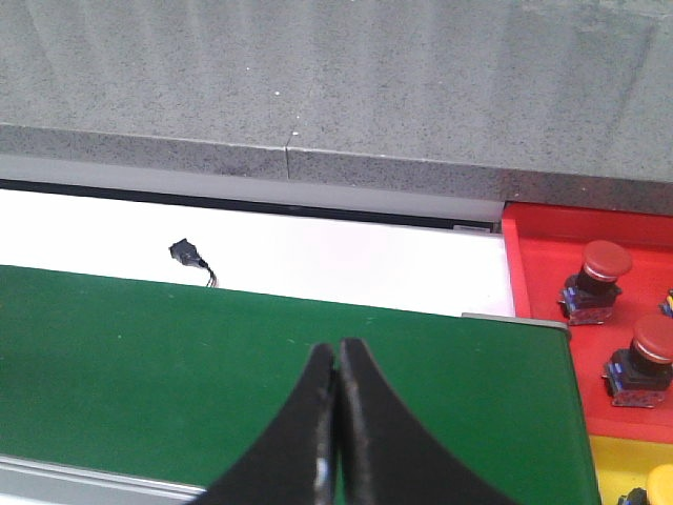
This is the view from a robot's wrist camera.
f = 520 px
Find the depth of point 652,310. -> 0.483 meters
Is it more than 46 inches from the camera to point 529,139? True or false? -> False
